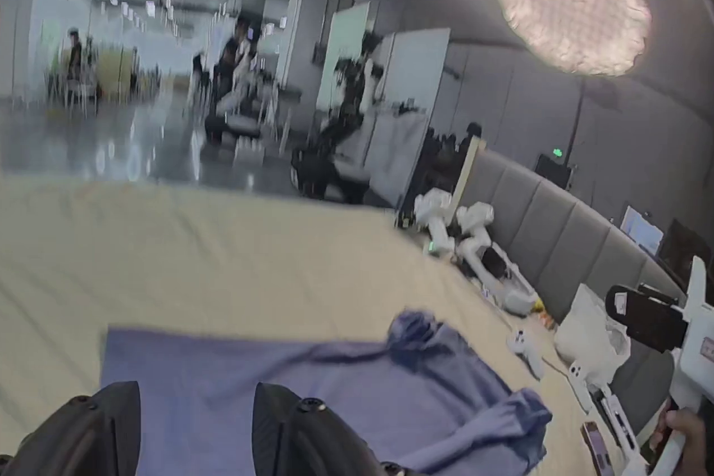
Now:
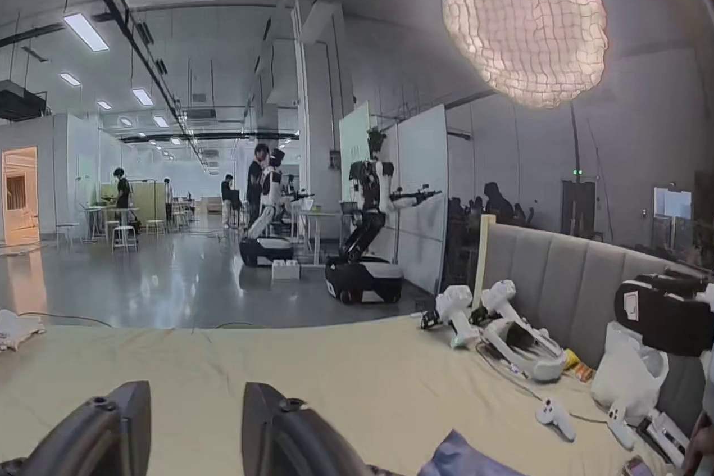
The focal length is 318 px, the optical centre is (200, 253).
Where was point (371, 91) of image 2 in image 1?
out of view
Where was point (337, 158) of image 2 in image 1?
[321, 55]
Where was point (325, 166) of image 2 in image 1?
[307, 59]
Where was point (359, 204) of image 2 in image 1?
[338, 101]
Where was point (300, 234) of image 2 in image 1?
[269, 120]
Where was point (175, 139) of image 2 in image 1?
[150, 7]
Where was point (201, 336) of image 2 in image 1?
[166, 192]
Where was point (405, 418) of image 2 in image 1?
[385, 307]
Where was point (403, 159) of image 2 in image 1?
[392, 71]
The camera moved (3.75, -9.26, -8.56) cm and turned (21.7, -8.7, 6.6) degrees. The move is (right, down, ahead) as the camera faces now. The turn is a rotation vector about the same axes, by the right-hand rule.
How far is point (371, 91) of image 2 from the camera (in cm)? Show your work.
Same point in image 1: out of view, so can't triangulate
Depth: about 595.5 cm
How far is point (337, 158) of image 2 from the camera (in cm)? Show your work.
Same point in image 1: (321, 55)
Lens distortion: too large to triangulate
Depth: about 546.1 cm
